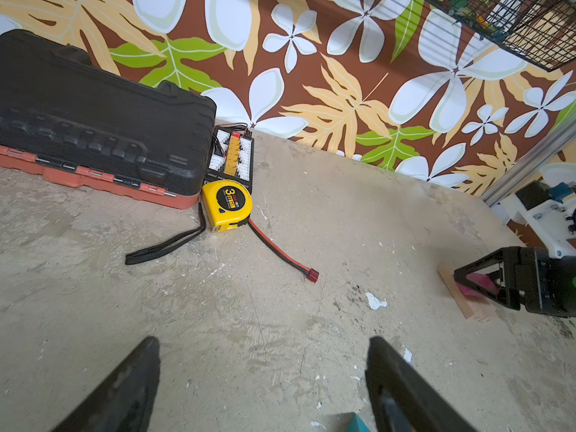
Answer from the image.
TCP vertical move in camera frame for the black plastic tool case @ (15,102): up
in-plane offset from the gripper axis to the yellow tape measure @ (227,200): left 39 mm; down 52 mm
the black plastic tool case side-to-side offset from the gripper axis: left 228 mm
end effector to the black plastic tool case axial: 203 mm
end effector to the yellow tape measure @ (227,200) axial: 220 mm
